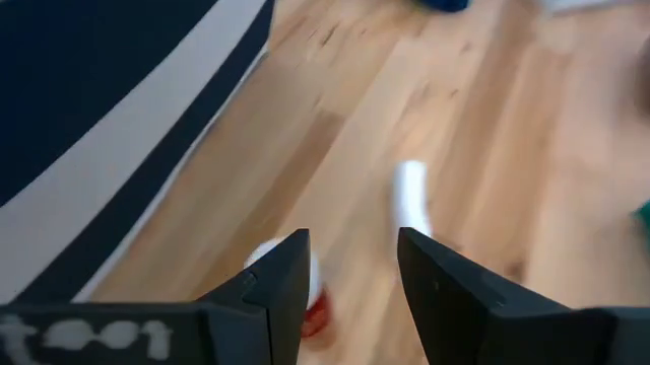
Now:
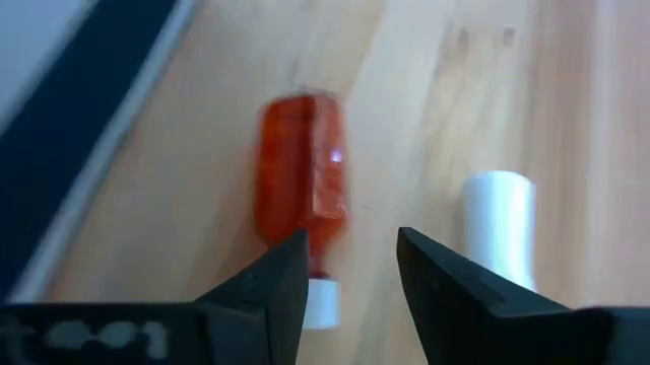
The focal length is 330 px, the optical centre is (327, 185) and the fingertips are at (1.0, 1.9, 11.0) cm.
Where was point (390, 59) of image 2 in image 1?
[377, 101]
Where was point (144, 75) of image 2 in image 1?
[230, 96]
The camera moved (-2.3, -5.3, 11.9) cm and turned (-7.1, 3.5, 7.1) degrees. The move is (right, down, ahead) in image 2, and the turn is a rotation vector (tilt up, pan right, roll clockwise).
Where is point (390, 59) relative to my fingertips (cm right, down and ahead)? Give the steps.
Match in image 1: (377, 101)
Lens distortion: small
With the camera's turn undone = (377, 101) rotated by (7.1, -3.5, -7.1) degrees = (345, 52)
Parallax in x = 345 − 390 = -45 px
Pixels from centre = 345 − 327 = 18 px
Depth = (focal length × move right − pixels from centre × move ahead) ÷ parallax = (330 × (-2.3) − 18 × 11.9) ÷ (-45) = (-759 − 214.2) ÷ (-45) = -973.2 ÷ (-45) = 21.6 cm
Right of the camera = (x − centre x) × depth ÷ focal length = (390 − 327) × 21.6 ÷ 330 = 4.1 cm
Down from the camera = (y − centre y) × depth ÷ focal length = (59 − 185) × 21.6 ÷ 330 = -8.2 cm
Offset = (right, down, depth) − fingertips = (4.1, -8.2, 21.6) − (1.0, 1.9, 11.0) = (3.1, -10.1, 10.6) cm
Between the fingers? no
